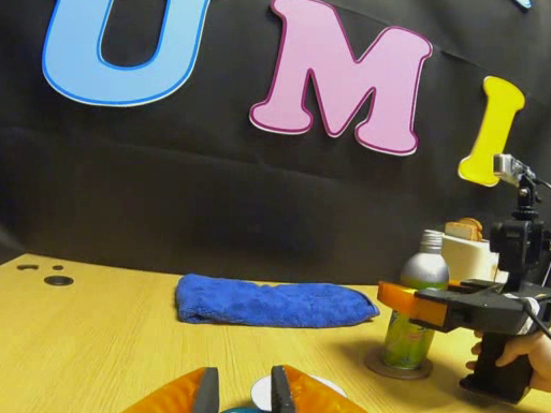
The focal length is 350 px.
Q: Depth estimate for the surface at 144,354, please.
A: 34.0 cm
Q: Depth estimate for the surface at 160,108, please.
A: 55.3 cm
Q: Depth estimate for the surface at 434,57, please.
A: 65.8 cm
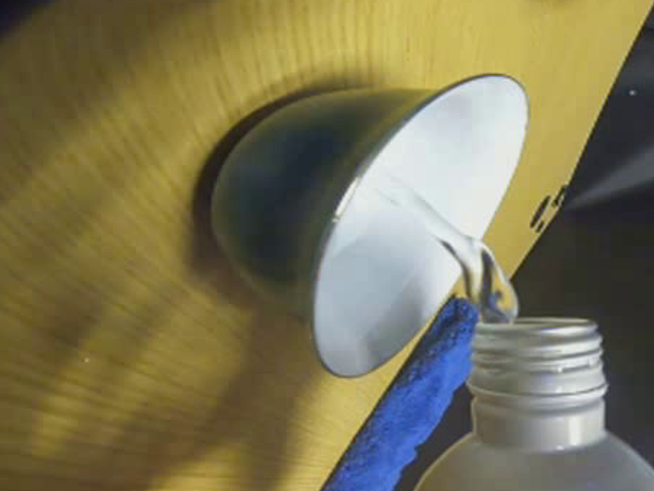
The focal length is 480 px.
Q: Depth estimate for the surface at 508,51, please.
A: 22.1 cm
Q: Depth estimate for the surface at 550,236, please.
A: 55.2 cm
Q: Depth estimate for the surface at 625,148, please.
A: 49.4 cm
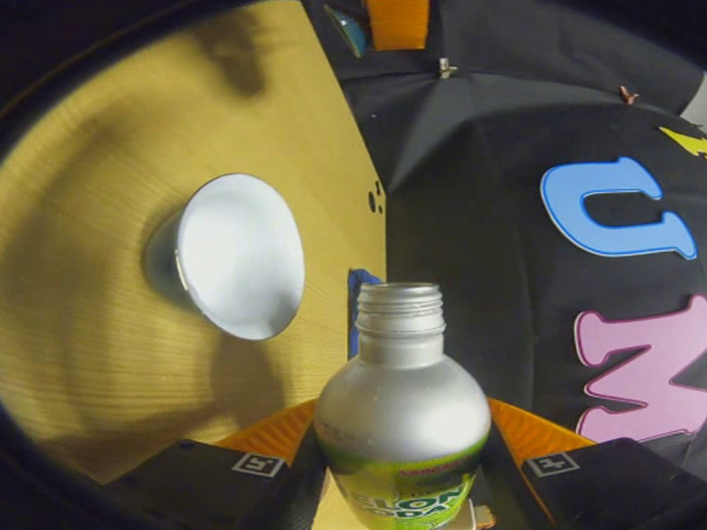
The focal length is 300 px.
Q: Depth estimate for the surface at 460,218, please.
A: 53.6 cm
Q: Depth estimate for the surface at 574,267, please.
A: 39.4 cm
Q: Depth estimate for the surface at 418,428, please.
A: 7.6 cm
